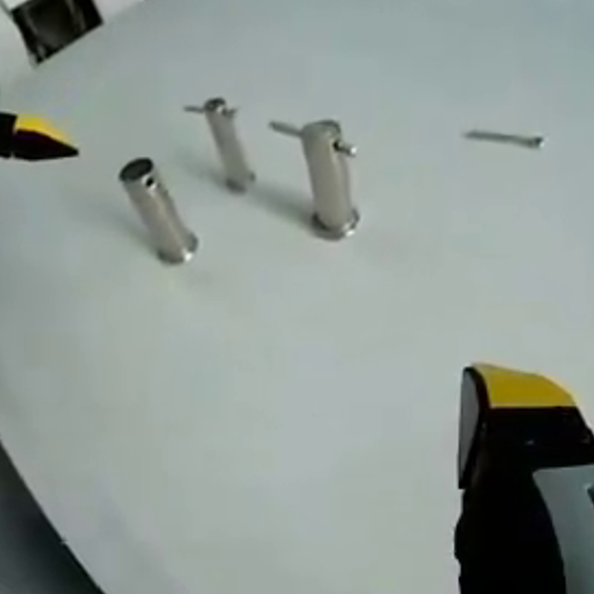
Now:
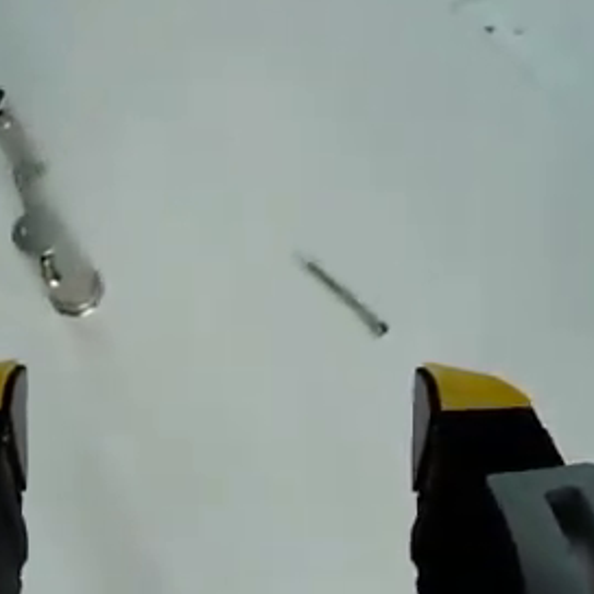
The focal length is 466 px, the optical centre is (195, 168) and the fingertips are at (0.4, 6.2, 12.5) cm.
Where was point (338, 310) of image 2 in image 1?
[504, 148]
